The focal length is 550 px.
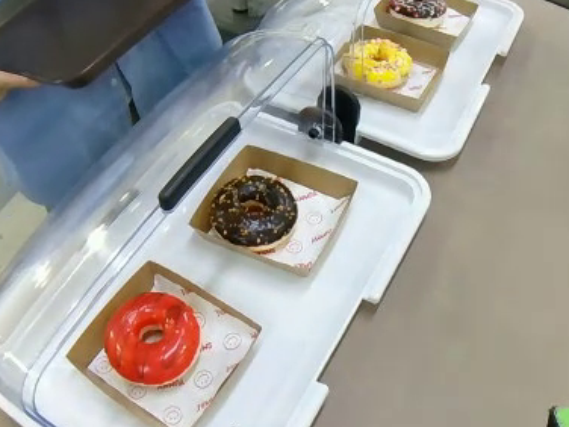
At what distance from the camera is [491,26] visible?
0.85m

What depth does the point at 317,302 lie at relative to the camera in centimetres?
54.1

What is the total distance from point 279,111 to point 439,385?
1.286 ft

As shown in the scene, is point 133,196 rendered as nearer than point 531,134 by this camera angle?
Yes

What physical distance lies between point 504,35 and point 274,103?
40.8 centimetres

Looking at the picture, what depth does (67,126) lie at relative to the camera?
0.65 metres

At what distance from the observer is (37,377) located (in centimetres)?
34.1

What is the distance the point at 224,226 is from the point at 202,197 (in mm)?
71

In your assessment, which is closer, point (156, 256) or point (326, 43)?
point (326, 43)

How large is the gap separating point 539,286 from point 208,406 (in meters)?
0.37

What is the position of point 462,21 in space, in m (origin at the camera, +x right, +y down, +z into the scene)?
(0.286, -0.325, 0.845)

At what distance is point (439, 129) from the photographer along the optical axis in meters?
0.69

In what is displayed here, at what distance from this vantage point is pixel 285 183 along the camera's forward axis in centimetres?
62.9

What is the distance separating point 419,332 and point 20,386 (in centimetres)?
37.0

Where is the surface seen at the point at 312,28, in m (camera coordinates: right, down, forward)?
(0.025, -0.187, 0.534)

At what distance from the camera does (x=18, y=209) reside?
1798 mm

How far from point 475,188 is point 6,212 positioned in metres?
1.68

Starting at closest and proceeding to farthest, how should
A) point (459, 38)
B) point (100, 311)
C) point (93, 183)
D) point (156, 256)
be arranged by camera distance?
point (93, 183), point (100, 311), point (156, 256), point (459, 38)

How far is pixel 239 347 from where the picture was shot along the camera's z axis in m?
0.51

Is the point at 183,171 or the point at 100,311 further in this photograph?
the point at 100,311

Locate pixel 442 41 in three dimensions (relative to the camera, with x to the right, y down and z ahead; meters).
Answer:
(0.235, -0.267, 0.790)

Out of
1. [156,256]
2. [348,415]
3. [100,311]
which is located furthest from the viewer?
[156,256]

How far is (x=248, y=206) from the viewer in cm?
58.6
